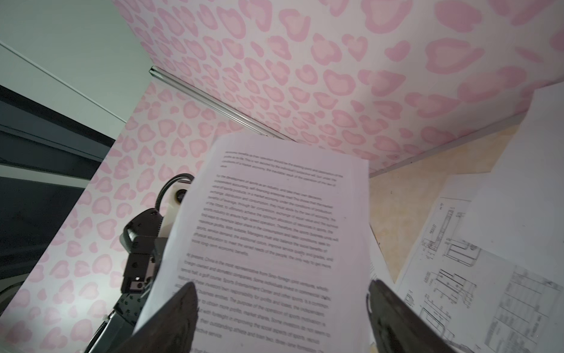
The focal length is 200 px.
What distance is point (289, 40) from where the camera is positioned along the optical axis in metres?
0.40

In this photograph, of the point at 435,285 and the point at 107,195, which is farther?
the point at 107,195

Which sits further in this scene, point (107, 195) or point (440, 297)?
point (107, 195)

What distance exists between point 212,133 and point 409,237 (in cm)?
75.0

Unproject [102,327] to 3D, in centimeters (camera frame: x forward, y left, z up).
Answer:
(34.1, 30.4, -23.8)

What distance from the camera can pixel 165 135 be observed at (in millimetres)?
825

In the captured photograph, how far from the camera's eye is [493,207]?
0.26m

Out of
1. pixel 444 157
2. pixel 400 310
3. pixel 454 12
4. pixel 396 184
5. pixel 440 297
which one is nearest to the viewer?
pixel 400 310

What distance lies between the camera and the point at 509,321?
7.73 inches

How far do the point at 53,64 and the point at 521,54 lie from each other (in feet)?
7.49

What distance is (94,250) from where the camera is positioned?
29.48 inches

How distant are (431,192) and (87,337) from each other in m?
1.12

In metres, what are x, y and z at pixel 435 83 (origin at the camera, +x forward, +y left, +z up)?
(0.329, -0.249, 0.142)

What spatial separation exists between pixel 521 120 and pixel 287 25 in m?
0.39

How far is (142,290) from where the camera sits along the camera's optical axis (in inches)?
10.04

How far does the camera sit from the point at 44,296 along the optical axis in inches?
27.98

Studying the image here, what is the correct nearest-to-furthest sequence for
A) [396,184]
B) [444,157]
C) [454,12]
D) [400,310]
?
1. [400,310]
2. [454,12]
3. [444,157]
4. [396,184]

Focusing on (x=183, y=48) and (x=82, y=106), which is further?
(x=82, y=106)

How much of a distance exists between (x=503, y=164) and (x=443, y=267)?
15.3 cm

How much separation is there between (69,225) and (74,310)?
0.28 metres

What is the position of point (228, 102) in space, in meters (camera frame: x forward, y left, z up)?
(0.807, 0.213, 0.275)

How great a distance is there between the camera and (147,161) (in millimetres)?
808

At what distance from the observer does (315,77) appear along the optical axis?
0.46 meters
